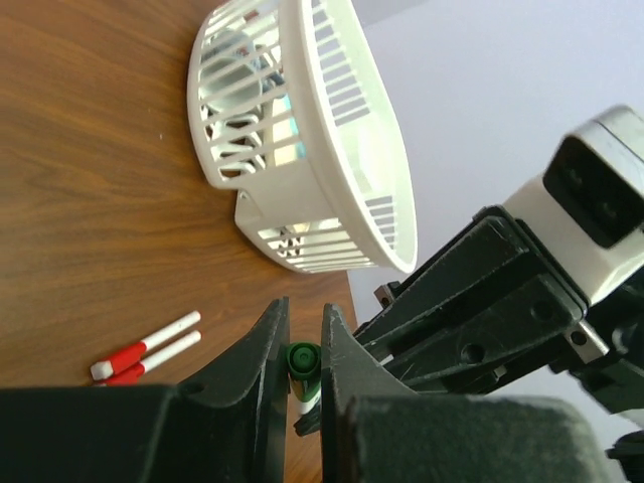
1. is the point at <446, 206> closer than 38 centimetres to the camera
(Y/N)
N
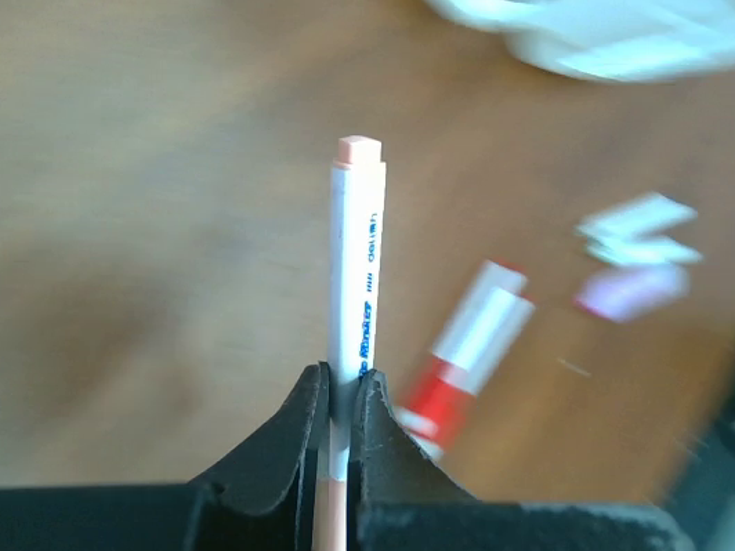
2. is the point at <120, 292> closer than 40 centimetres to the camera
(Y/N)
Y
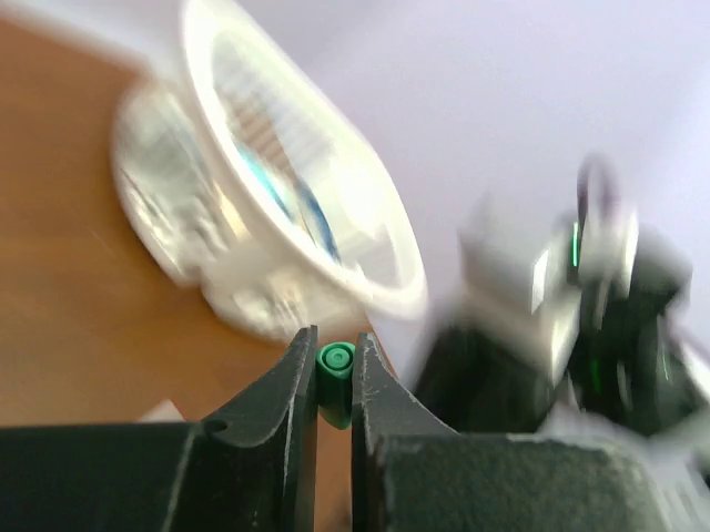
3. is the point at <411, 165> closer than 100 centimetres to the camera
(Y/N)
Y
